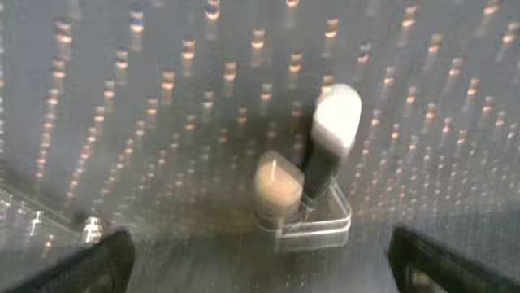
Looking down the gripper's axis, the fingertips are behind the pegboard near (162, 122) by 4.1 centimeters.
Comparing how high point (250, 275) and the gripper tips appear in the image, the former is lower.
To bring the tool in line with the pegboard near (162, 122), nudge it left.
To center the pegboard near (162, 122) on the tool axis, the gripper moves 4.5 centimeters left and 3.1 centimeters up.
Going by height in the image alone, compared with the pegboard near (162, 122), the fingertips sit lower.
